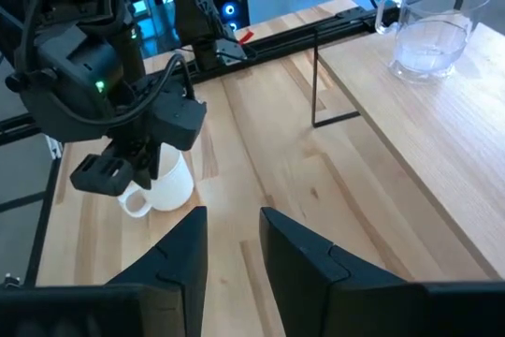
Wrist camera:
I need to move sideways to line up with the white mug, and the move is 7.5 cm to the left.
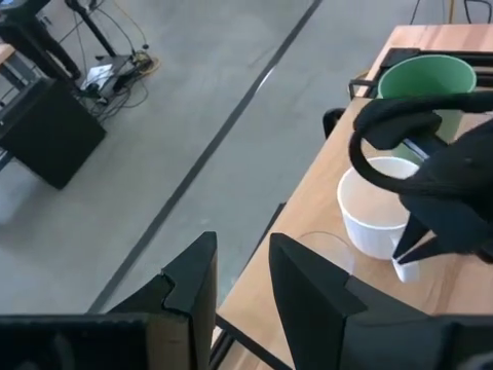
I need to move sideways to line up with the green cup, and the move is 23.6 cm to the right.
